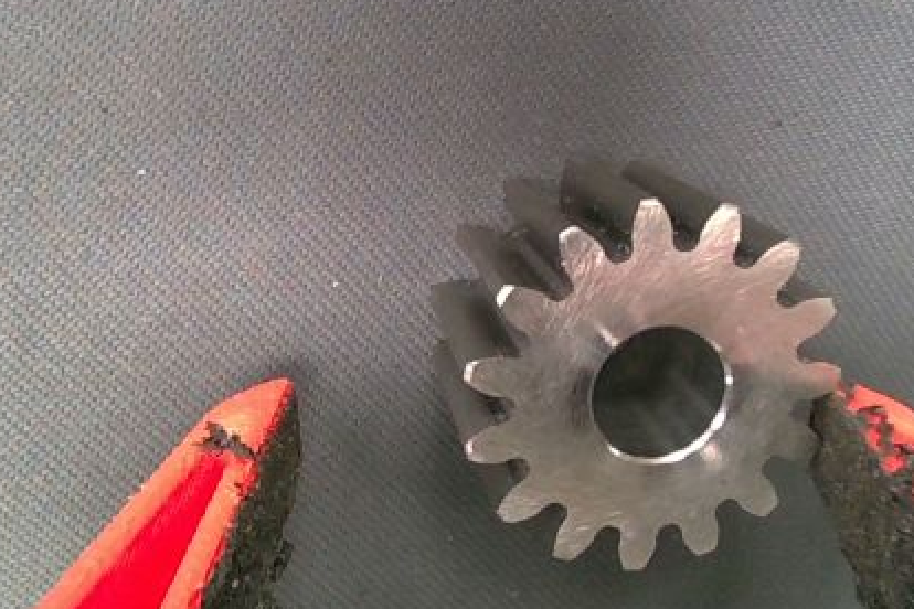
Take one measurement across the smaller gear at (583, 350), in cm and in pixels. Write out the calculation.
Real size ~ 4.2 cm
Edge pixels: (447, 282), (799, 458)
Apparent size = sqrt((799 - 447)**2 + (458 - 282)**2) = 394 px
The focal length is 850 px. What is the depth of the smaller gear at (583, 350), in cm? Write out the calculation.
Depth = focal length * real size / apparent size = 850 * 4.2 / 394 = 9.1 cm
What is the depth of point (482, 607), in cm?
12.5
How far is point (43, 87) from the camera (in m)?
0.097
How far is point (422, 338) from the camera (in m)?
0.112
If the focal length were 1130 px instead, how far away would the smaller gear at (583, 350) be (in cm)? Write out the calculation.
Depth = focal length * real size / apparent size = 1130 * 4.2 / 394 = 12.0 cm
